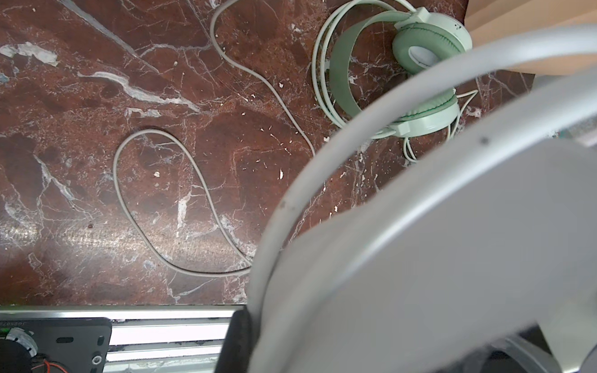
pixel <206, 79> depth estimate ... 34 centimetres
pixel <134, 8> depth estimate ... 28 centimetres
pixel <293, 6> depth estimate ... 38 centimetres
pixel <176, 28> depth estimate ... 31 centimetres
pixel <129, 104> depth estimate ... 30 centimetres
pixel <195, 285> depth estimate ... 39 centimetres
